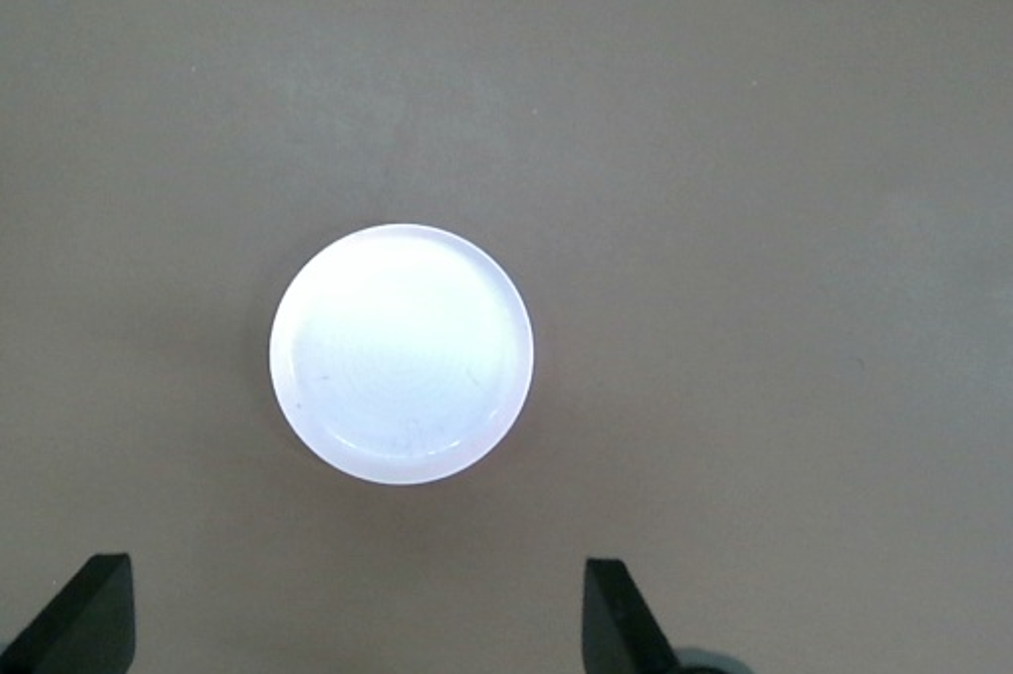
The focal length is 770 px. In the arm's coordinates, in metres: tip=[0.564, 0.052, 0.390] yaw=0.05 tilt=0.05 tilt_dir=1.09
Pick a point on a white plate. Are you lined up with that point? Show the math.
White plate: pixel (401, 330)
Where the gripper would land: (382, 344)
Error right in the picture ≈ 0.013 m
Error up in the picture ≈ 0.009 m
Picture right, in the arm's axes = (cos(yaw), sin(yaw)) = (cos(0.05), sin(0.05)) = (0.999, 0.050)
Picture up, in the arm's axes = (-sin(yaw), cos(yaw)) = (-0.050, 0.999)
Move = error right × picture right + error up × picture up = 0.013 × (0.999, 0.050) + 0.009 × (-0.050, 0.999) = (0.013, 0.010) m
Target = tip + move = (0.564, 0.052) + (0.013, 0.010) = (0.577, 0.062) m
Distance to move = √(0.013² + 0.010²) = 0.016 m
Lined up (within 0.02 m)? 0.016 < 0.02, so yes
